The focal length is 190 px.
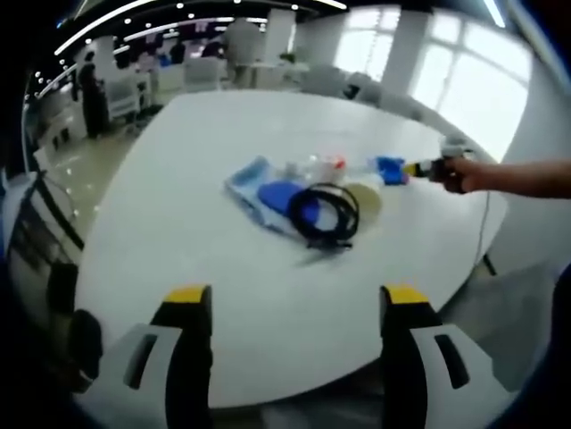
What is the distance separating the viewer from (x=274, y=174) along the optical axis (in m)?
0.350

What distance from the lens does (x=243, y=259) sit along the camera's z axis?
9.25 inches

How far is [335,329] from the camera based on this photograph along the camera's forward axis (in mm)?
188

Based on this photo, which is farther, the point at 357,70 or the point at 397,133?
the point at 357,70

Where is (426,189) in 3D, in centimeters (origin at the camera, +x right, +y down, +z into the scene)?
(39.4, -5.9, 46.1)

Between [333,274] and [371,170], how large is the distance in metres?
0.285

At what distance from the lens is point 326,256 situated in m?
0.260

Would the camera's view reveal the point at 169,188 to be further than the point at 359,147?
No

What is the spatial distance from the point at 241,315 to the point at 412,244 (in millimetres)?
312

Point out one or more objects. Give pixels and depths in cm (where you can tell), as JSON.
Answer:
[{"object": "black cable coil", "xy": [326, 214]}, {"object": "white table", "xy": [205, 152], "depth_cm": 39.0}]

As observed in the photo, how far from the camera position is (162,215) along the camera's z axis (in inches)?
9.95

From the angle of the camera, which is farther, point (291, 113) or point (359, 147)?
point (291, 113)

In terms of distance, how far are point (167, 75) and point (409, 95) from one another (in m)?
4.555

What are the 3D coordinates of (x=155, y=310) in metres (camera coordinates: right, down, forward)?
(-0.164, 0.120, 0.158)

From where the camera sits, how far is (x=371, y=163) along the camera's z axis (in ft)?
1.415

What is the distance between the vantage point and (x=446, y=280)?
0.252m

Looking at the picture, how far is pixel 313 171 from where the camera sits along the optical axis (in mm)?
350

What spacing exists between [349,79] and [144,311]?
325.1 cm
